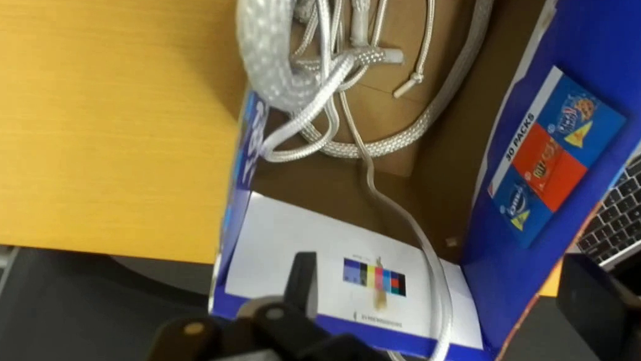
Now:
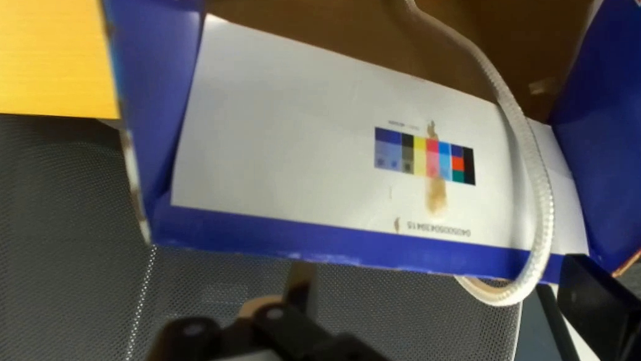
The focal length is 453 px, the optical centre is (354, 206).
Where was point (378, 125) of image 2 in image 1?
[346, 256]
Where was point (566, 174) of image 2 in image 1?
[467, 295]
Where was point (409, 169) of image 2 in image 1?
[364, 283]
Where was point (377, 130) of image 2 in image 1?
[345, 259]
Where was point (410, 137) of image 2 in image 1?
[365, 265]
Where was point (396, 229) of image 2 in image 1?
[354, 318]
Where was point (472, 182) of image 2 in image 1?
[404, 294]
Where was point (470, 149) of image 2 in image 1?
[403, 275]
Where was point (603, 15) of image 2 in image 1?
[478, 201]
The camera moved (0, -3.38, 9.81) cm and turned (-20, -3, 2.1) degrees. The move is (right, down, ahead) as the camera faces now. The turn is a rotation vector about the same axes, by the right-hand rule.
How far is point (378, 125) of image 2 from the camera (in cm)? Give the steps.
In image 1: (346, 256)
Lens distortion: small
With the camera's turn undone = (346, 256) rotated by (20, 3, -2.1) degrees = (369, 95)
Disparity in y = 95 - 125 = -30 px
Pixels from centre = 95 - 206 = -111 px
Depth = (focal length · move down - pixels from centre · move ahead) / disparity = (453 · (-3.38) - (-111) · 9.81) / (-30) = (-1531.14 - (-1088.91)) / (-30) = -442.23 / (-30) = 14.7 cm
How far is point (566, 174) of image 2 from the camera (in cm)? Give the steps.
In image 1: (467, 295)
Lens distortion: small
With the camera's turn undone = (467, 295) rotated by (20, 3, -2.1) degrees = (492, 131)
Disparity in x = 492 - 566 = -74 px
Pixels from centre = 492 - 354 = 138 px
Depth = (focal length · move right - pixels from centre · move ahead) / disparity = (453 · 0 - 138 · 9.81) / (-74) = (0 - 1353.78) / (-74) = -1353.78 / (-74) = 18.3 cm
